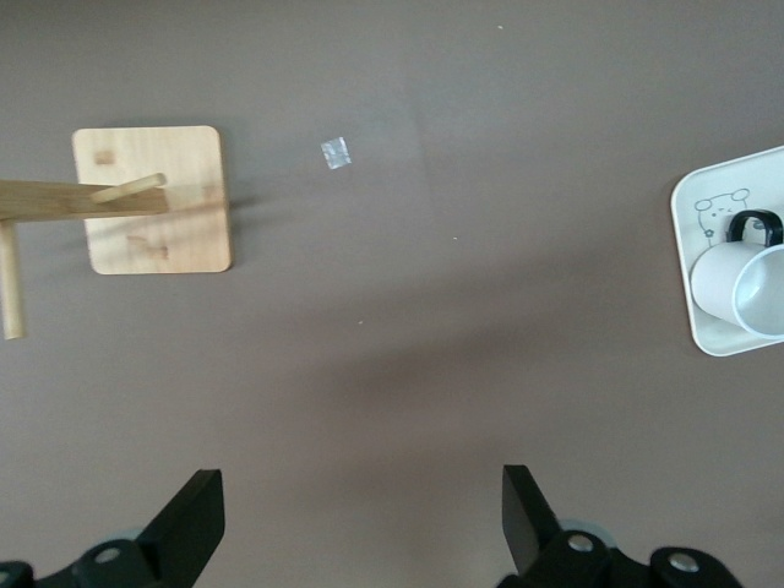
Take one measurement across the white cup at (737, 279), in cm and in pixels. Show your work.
Real size ≈ 12.0 cm
Opposite edges: (737, 213), (737, 325)
Apparent size = 325 - 213 = 112 px
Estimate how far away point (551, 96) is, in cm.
50.2
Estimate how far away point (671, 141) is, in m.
0.509
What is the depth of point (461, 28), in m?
0.490
